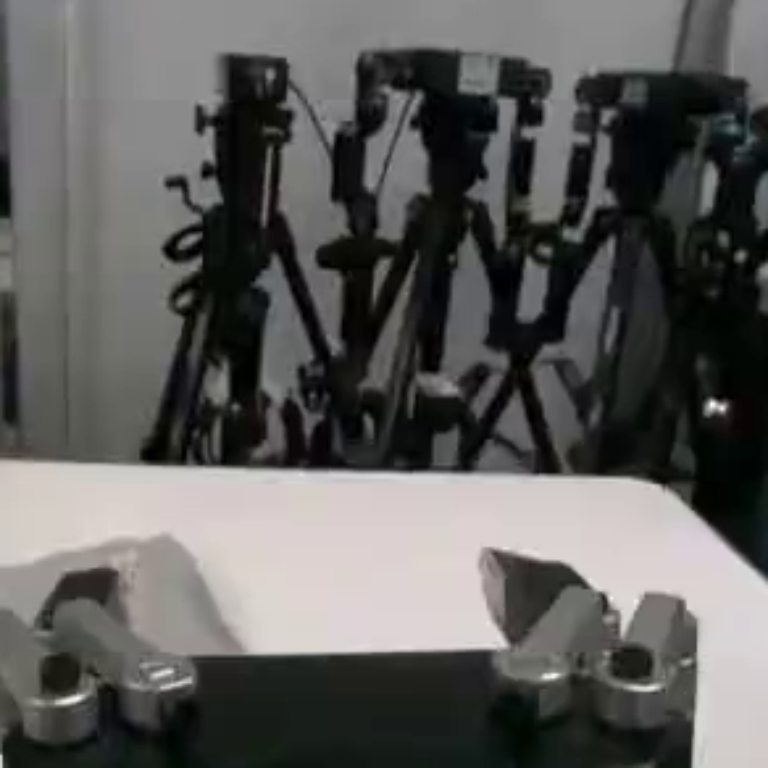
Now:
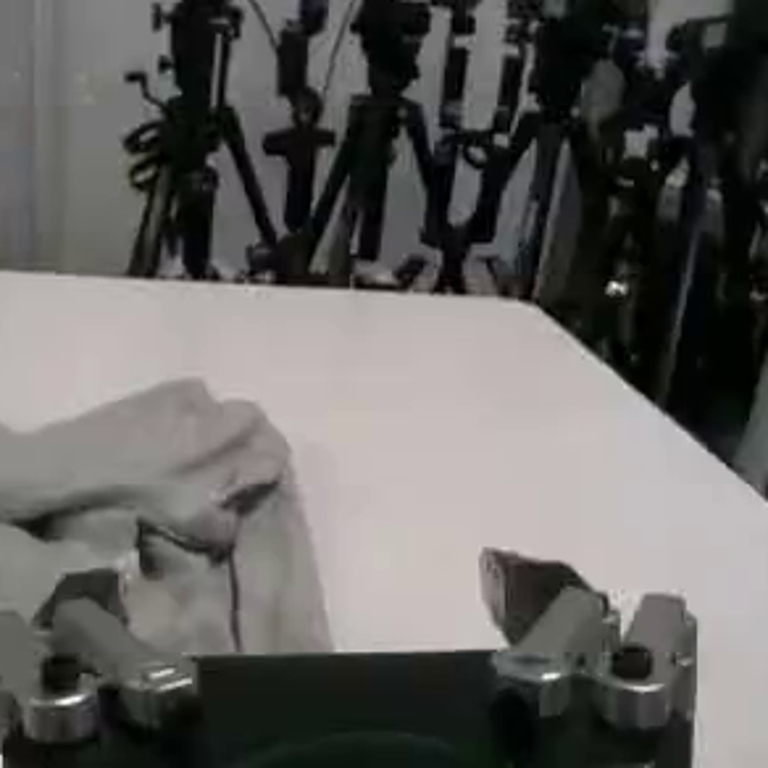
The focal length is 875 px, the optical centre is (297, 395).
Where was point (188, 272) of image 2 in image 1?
[234, 397]
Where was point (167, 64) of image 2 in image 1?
[210, 170]
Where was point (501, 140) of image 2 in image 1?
[571, 234]
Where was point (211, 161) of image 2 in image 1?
[260, 281]
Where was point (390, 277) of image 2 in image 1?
[453, 388]
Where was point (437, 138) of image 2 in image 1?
[504, 237]
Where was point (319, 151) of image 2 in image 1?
[378, 262]
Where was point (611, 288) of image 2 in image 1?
[709, 407]
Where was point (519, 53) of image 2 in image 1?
[590, 142]
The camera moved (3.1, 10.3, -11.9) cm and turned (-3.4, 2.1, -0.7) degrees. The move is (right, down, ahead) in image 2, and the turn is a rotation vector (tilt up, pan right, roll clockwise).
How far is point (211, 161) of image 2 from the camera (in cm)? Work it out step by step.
In image 1: (260, 281)
Lens distortion: small
Without the rotation = (260, 281) rotated by (3.4, -2.1, 0.7) degrees = (229, 227)
Parallax in y = 227 − 161 = 66 px
Pixels from centre = 227 − 395 = -168 px
Depth = (focal length × move down − pixels from centre × move ahead) / parallax = (875 × 10.3 − (-168) × (-11.9)) / 66 = (9012.5 − 1999.2) / 66 = 7013.3 / 66 = 106.3 cm
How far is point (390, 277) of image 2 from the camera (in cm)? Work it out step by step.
In image 1: (453, 388)
Lens distortion: small
Without the rotation = (453, 388) rotated by (3.4, -2.1, 0.7) degrees = (421, 338)
Parallax in y = 338 − 277 = 61 px
Pixels from centre = 338 − 395 = -57 px
Depth = (focal length × move down − pixels from centre × move ahead) / parallax = (875 × 10.3 − (-57) × (-11.9)) / 61 = (9012.5 − 678.3) / 61 = 8334.2 / 61 = 136.6 cm
